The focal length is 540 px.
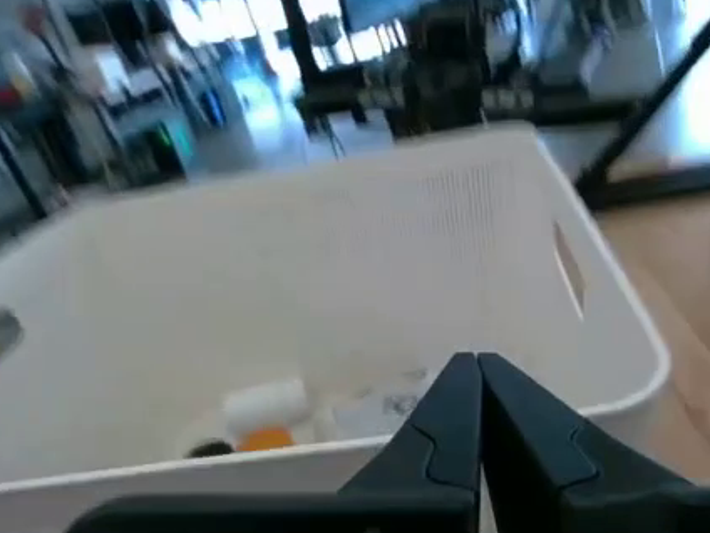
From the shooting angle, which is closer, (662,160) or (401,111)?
(401,111)

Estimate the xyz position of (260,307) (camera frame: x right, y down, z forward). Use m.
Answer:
(-0.078, 0.035, 0.473)

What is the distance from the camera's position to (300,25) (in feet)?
3.779

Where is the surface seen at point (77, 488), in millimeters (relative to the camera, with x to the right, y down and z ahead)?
(-88, 71, 183)

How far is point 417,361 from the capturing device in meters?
0.468

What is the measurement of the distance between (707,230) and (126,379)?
62.8 cm

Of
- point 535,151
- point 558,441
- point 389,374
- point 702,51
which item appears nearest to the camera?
point 558,441

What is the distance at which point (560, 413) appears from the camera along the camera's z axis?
0.241 feet

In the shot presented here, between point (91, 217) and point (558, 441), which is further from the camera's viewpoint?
point (91, 217)

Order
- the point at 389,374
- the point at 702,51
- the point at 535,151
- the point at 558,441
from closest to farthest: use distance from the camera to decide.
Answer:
the point at 558,441
the point at 535,151
the point at 389,374
the point at 702,51

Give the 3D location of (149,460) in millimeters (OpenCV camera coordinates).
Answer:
(-165, 158, 461)

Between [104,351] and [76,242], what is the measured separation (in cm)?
8.8

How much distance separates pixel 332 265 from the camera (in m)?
0.455

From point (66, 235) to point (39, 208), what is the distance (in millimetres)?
4021

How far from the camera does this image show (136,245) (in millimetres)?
460

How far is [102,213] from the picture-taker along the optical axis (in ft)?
1.487

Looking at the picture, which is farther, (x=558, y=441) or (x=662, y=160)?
(x=662, y=160)

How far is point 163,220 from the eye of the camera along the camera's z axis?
0.452m

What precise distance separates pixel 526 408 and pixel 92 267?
0.443 m

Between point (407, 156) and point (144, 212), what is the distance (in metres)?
0.213

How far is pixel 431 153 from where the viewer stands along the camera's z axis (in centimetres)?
40.9

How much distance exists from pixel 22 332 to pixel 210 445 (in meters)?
0.160

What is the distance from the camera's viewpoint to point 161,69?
465.4 centimetres
